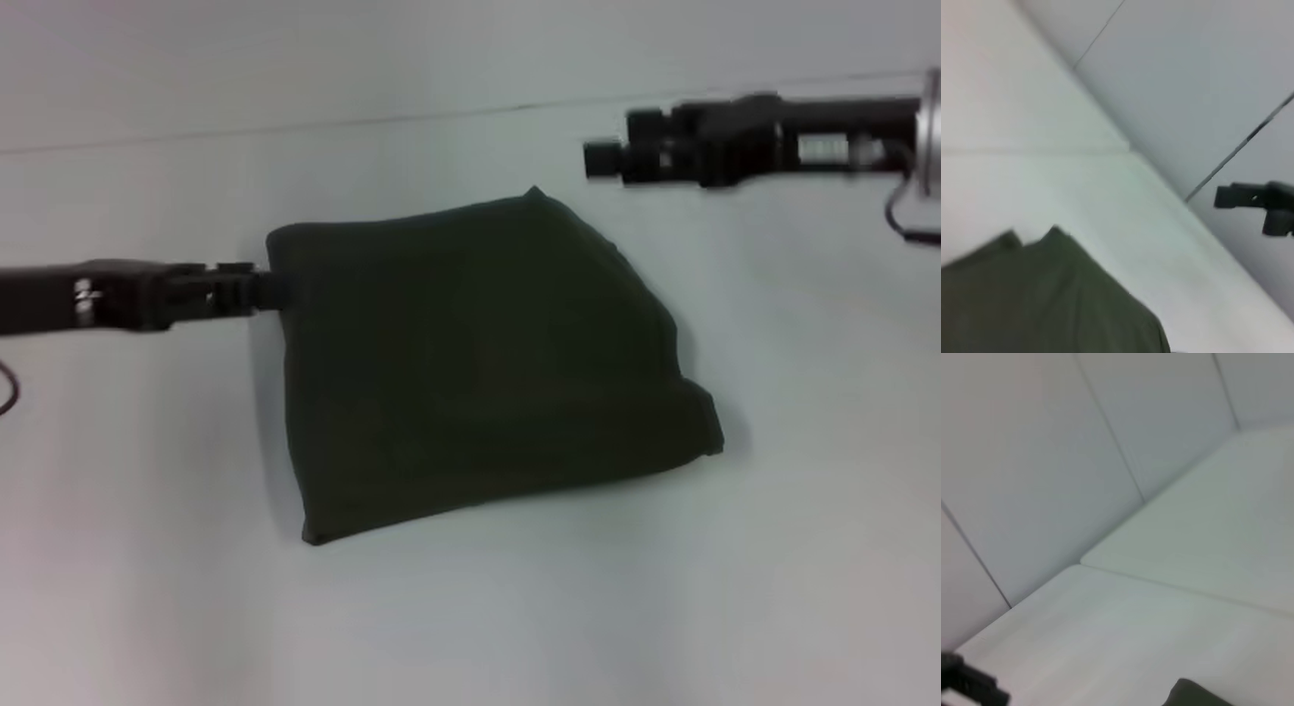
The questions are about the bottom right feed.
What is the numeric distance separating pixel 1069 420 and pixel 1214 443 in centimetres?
42.3

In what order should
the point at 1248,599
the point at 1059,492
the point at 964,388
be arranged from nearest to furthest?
1. the point at 1248,599
2. the point at 964,388
3. the point at 1059,492

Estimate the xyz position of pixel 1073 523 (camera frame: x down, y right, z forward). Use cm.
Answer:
(-1.3, -9.3, 95.3)

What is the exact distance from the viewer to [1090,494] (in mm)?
969

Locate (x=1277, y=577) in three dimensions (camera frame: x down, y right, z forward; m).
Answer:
(0.063, 0.211, 0.584)

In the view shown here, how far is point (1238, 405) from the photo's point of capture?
114.5cm

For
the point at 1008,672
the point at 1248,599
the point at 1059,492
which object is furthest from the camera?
the point at 1059,492

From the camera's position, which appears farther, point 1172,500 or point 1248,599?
point 1172,500

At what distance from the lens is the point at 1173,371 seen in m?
1.065

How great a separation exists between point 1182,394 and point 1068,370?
0.307 meters

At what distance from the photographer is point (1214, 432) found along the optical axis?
3.796 feet

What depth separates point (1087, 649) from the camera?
62.6 centimetres

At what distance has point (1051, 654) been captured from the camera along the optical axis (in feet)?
2.162

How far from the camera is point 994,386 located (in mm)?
838

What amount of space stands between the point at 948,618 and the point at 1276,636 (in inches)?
23.28

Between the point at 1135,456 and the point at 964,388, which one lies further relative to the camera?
the point at 1135,456

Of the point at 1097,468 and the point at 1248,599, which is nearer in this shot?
the point at 1248,599

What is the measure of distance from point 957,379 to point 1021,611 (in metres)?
0.429

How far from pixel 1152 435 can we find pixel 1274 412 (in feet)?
1.009

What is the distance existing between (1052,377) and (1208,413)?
0.433m

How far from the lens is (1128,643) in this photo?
23.52 inches

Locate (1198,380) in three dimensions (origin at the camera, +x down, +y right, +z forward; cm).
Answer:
(-37.0, 20.0, 111.0)

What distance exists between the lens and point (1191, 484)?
1.025m
